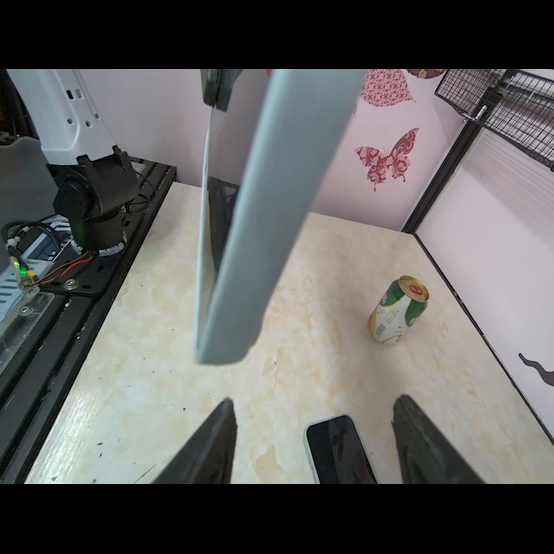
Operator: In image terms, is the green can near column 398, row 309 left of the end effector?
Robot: No.
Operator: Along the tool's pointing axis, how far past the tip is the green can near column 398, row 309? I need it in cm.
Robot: 29.0 cm more.
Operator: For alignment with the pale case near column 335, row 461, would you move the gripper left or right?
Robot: Looks like right.
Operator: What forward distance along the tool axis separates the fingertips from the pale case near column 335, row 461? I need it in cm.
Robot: Roughly 12.2 cm ahead of the tips.
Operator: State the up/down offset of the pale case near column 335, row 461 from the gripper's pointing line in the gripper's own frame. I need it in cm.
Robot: 25.2 cm down.
